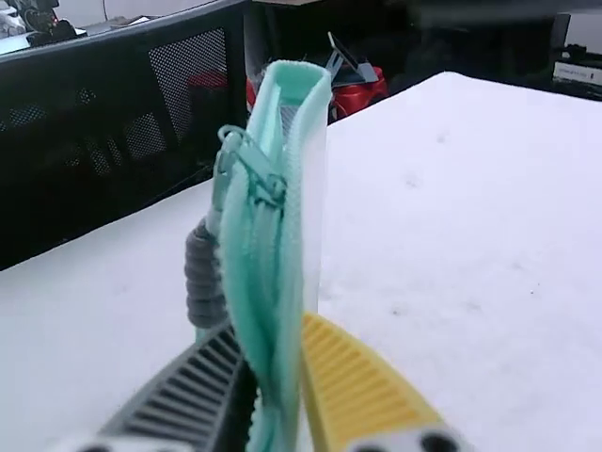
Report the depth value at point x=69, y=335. roughly 36.4 cm
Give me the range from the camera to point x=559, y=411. roughly 26.0 cm
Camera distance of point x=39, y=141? roughly 54.6 cm
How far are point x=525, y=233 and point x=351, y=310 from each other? roughly 19.4 cm
